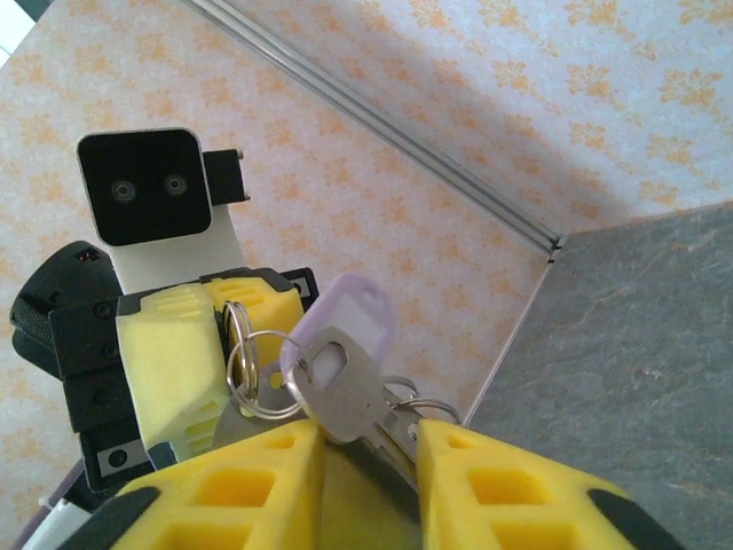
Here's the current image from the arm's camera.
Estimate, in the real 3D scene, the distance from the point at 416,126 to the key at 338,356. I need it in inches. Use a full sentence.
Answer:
Between the point at 416,126 and the key at 338,356, the distance is 29.1in.
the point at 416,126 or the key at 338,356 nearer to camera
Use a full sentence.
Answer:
Looking at the point at 416,126 and the key at 338,356, what sits nearer the lens is the key at 338,356.
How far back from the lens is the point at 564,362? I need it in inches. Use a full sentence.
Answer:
The range from the camera to the point at 564,362 is 24.2in.
